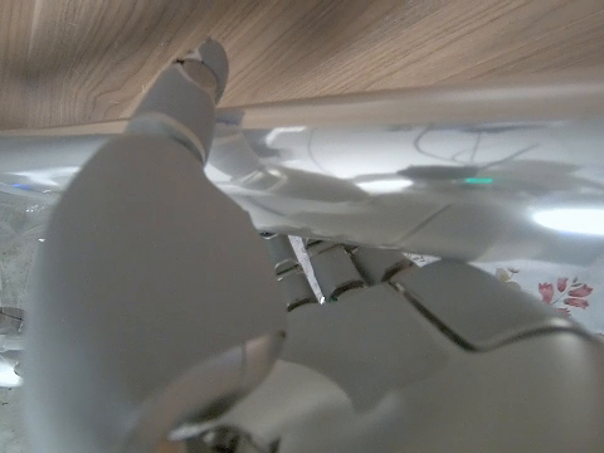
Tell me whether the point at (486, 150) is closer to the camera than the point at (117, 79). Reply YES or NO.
YES
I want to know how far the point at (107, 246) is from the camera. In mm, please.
42 mm
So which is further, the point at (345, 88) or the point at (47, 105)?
the point at (47, 105)
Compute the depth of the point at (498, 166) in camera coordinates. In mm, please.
81 mm
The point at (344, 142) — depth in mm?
86 mm
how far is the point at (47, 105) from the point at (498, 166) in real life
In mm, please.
518 mm
